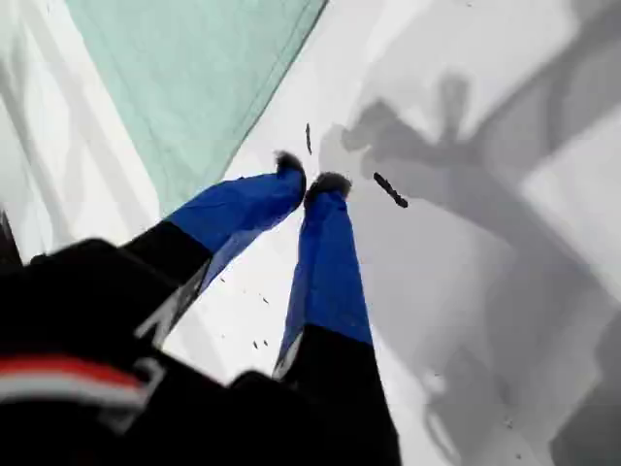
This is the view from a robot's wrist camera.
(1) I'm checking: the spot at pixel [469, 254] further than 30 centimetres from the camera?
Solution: No.
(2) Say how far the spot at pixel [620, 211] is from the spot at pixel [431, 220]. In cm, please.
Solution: 4.6 centimetres.
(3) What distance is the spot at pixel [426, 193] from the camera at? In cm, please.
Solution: 13.4 centimetres.
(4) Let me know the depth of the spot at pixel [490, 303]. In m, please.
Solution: 0.130 metres.
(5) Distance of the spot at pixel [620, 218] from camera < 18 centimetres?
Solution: Yes.
